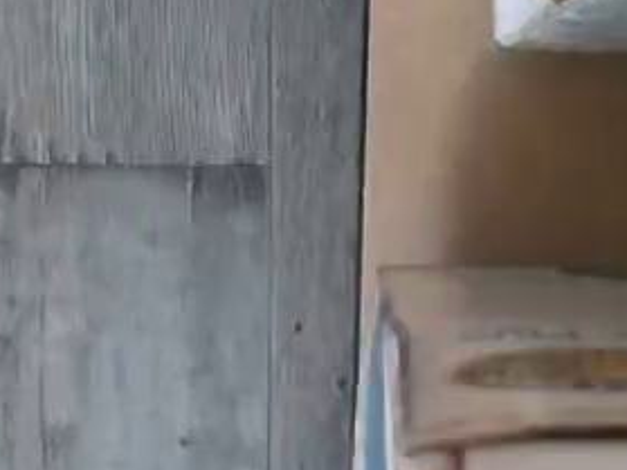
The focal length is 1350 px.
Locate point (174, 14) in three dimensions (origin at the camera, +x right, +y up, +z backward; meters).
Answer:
(-0.041, 0.064, -0.398)

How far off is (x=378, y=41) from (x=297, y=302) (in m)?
0.105

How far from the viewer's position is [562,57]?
12.39 inches

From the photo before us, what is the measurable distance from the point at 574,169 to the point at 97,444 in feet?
0.552

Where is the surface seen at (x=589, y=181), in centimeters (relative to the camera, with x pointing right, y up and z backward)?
(6.5, 1.3, -31.5)

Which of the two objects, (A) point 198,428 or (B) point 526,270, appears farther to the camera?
(A) point 198,428

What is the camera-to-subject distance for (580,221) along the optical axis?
0.315 metres

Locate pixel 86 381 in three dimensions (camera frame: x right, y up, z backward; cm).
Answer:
(-6.6, -4.2, -40.0)

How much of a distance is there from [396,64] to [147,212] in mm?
111

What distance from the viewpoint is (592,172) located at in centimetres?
31.5

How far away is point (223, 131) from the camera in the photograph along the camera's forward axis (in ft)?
1.306

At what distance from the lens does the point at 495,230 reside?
1.037 feet

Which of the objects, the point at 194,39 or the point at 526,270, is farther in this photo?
the point at 194,39

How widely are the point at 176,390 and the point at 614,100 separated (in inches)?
6.27

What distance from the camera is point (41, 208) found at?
40.0 centimetres

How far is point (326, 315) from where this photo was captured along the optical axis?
15.69 inches

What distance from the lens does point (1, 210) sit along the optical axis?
40.0 centimetres

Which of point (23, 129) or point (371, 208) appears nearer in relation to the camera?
point (371, 208)

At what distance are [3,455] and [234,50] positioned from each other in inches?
5.31

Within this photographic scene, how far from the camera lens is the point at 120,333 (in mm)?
400

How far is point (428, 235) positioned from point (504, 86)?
0.129 ft
